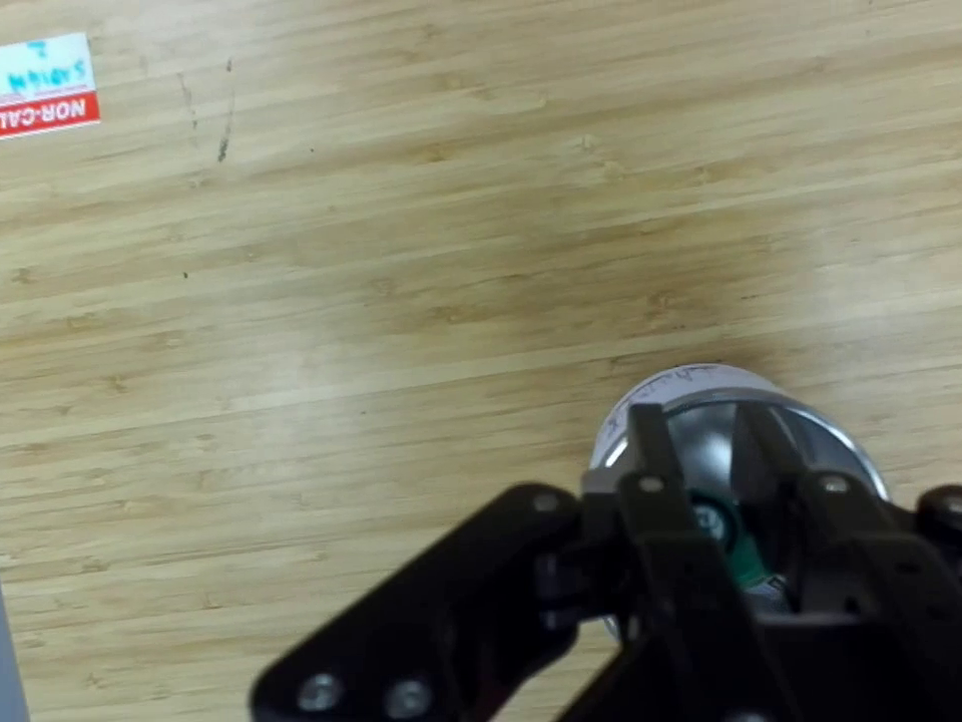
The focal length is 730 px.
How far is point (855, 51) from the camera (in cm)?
27.0
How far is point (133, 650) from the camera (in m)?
0.32
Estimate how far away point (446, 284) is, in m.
0.29
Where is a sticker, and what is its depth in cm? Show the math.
Pixel: (40, 89)
Opposite edges: (30, 41), (45, 131)
Size in the image = sqrt((45 - 30)**2 + (131 - 41)**2) = 91 px
True size ~ 3.6 cm
Distance from the camera = focal length * true size / size in the image = 730 * 3.6 / 91 = 28.9 cm
